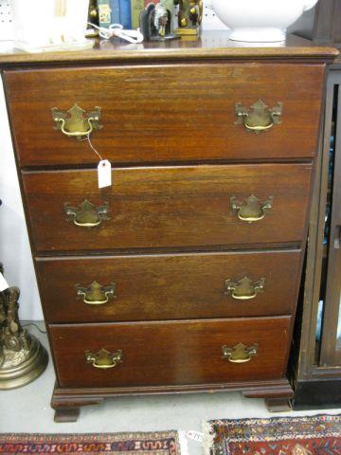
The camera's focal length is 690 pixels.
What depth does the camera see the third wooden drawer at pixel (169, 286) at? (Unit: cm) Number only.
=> 200
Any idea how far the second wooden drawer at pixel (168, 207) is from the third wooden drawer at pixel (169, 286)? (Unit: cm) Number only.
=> 26
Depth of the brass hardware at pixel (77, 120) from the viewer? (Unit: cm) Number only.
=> 176
